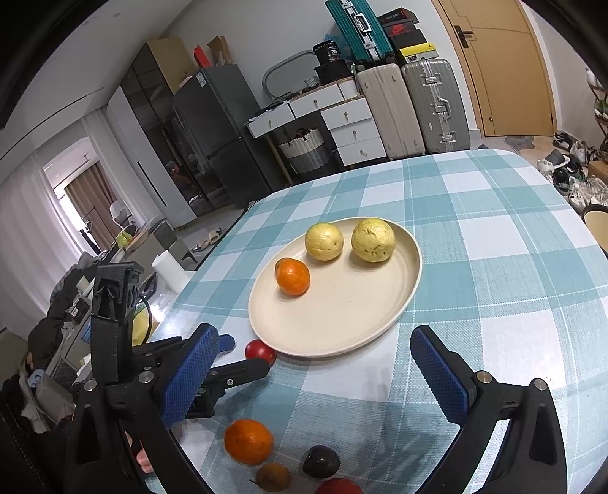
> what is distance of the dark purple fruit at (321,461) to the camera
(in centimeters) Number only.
11.8
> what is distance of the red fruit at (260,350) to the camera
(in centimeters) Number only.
21.6
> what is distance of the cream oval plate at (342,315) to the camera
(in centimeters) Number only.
23.3
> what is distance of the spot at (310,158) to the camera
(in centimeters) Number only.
187.5
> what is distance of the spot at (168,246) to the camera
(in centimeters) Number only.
151.8
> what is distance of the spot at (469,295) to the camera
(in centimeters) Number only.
18.7
